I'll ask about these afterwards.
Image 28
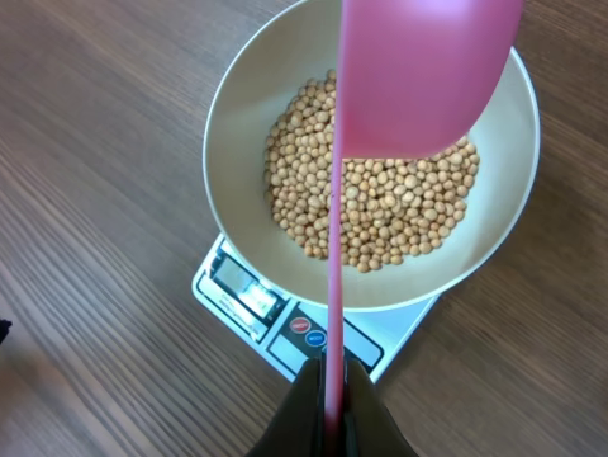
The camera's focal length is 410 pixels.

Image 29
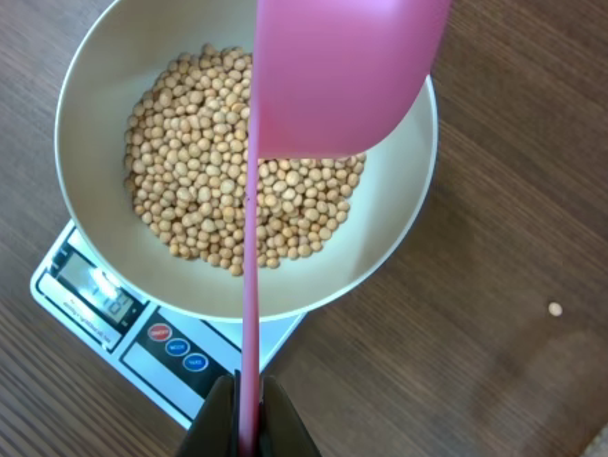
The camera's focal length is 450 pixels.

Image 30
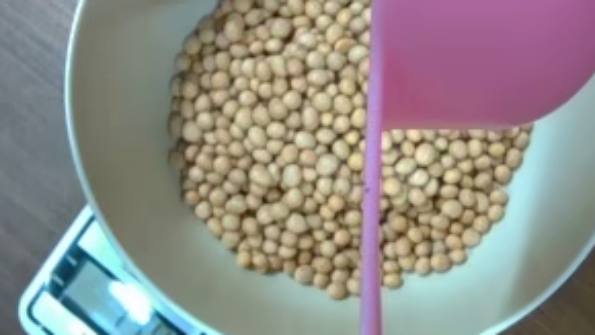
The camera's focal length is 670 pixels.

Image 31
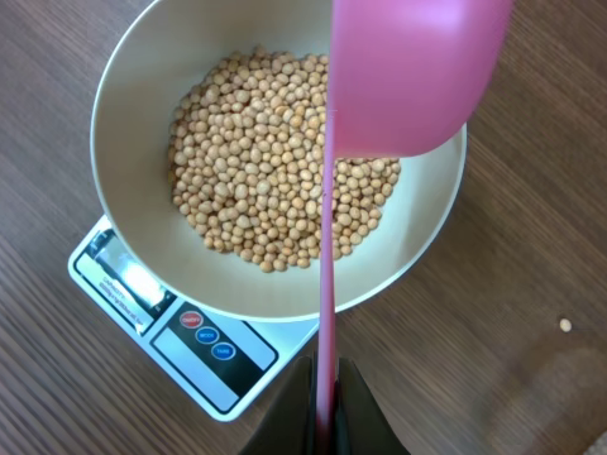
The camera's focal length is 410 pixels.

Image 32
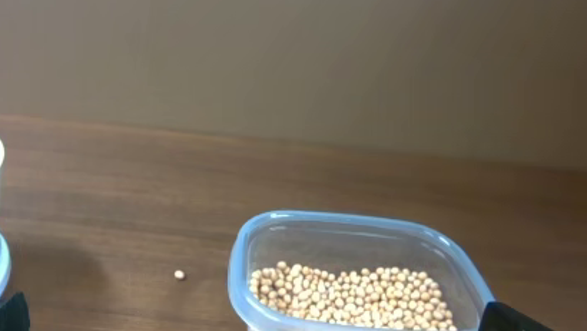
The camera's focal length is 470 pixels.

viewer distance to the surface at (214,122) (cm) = 62
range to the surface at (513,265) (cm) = 46
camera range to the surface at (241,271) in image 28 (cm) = 30
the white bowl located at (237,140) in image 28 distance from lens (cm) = 25
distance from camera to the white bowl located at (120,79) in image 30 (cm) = 23
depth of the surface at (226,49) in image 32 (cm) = 58
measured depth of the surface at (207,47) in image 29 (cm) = 24
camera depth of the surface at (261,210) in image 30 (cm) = 24
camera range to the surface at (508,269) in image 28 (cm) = 26
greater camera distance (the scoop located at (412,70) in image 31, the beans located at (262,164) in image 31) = beans
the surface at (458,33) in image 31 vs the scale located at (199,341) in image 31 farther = scale located at (199,341) in image 31
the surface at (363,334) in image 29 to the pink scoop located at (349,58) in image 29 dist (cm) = 21
